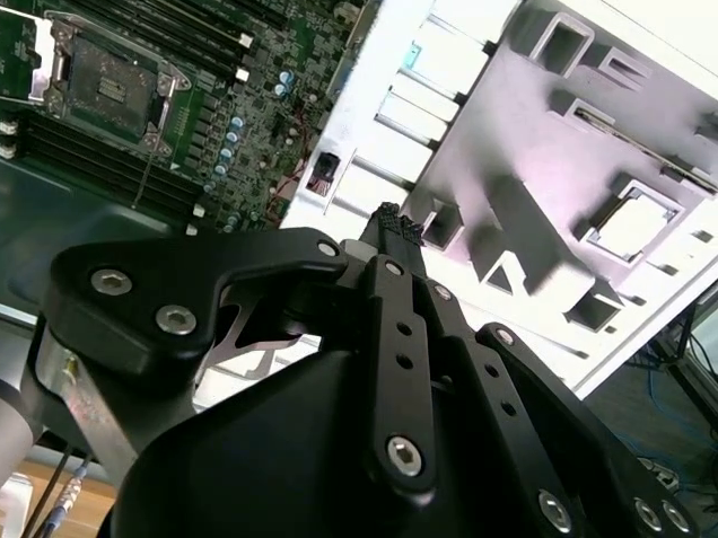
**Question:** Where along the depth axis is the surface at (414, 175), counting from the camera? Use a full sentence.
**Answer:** From the viewpoint of this photo, the surface at (414, 175) is 373 mm away.

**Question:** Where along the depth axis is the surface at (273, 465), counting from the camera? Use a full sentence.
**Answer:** From the viewpoint of this photo, the surface at (273, 465) is 61 mm away.

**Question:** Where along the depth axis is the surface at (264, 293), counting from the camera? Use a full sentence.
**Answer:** From the viewpoint of this photo, the surface at (264, 293) is 101 mm away.

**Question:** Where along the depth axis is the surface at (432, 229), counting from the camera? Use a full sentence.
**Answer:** From the viewpoint of this photo, the surface at (432, 229) is 372 mm away.

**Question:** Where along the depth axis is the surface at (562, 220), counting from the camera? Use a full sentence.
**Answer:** From the viewpoint of this photo, the surface at (562, 220) is 385 mm away.

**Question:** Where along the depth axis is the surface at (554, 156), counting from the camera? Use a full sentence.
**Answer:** From the viewpoint of this photo, the surface at (554, 156) is 355 mm away.

